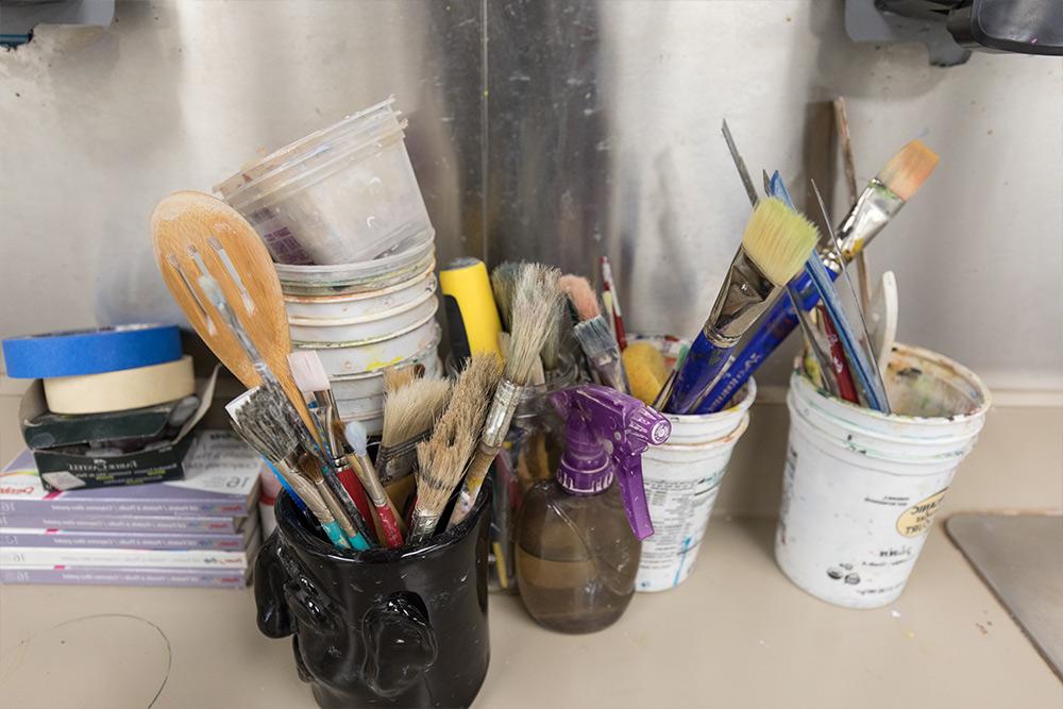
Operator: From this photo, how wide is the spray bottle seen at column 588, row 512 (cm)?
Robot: 8.4 centimeters.
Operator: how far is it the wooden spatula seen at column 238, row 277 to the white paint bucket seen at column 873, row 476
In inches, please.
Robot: 16.3 inches.
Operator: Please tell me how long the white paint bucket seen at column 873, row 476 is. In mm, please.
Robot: 182 millimeters.
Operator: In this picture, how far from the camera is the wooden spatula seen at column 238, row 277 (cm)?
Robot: 55.2 centimeters.
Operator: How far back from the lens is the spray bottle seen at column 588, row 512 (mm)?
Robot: 643 millimeters.
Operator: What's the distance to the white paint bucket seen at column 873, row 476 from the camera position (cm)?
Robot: 65.7 centimeters.
